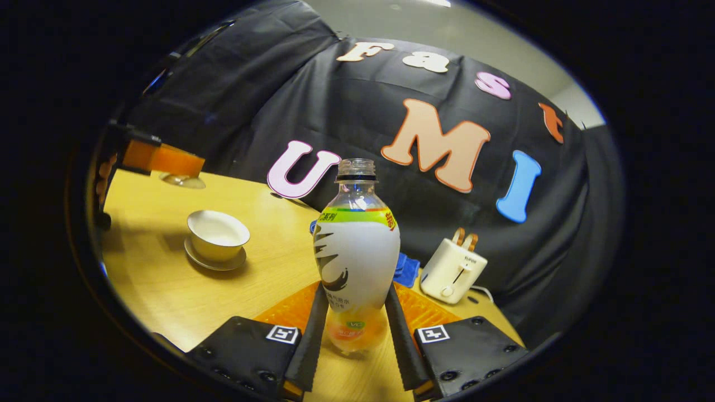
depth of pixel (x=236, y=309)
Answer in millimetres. 137 mm.
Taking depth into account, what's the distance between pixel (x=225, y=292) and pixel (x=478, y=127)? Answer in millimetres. 770 mm.
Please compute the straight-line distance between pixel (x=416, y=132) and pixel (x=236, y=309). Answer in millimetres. 642 mm.
